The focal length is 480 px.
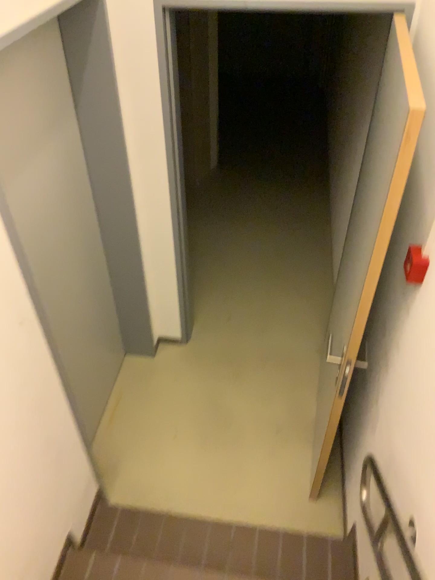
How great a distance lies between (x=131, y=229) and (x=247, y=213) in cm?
211

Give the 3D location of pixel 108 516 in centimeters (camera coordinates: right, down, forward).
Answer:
(-51, 110, 230)

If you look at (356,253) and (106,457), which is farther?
(106,457)

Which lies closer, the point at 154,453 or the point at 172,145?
the point at 172,145

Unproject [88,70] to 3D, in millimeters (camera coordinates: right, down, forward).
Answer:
(-532, -886, 2012)

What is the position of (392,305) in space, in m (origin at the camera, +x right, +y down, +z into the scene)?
(0.64, 0.08, 1.77)

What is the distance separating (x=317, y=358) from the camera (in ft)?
10.4

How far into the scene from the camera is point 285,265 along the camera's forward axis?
153 inches

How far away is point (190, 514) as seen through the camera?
94.2 inches

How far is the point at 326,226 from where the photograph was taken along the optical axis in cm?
427

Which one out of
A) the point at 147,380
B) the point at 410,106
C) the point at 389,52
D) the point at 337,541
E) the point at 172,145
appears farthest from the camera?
the point at 147,380

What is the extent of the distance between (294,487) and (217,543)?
0.57 m

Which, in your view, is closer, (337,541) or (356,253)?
(356,253)

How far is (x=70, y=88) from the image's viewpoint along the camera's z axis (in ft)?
6.74

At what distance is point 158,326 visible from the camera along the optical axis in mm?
3113

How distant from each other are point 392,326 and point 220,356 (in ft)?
5.31

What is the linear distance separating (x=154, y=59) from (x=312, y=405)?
2031 millimetres

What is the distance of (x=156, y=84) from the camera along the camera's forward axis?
2.11 meters

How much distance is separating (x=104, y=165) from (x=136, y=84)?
0.40 metres

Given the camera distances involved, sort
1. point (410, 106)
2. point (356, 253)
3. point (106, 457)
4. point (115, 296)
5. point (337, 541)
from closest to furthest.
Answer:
point (410, 106), point (356, 253), point (337, 541), point (106, 457), point (115, 296)

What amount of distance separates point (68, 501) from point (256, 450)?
3.55 ft

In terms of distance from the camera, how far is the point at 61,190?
2068 mm

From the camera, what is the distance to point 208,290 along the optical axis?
367 centimetres
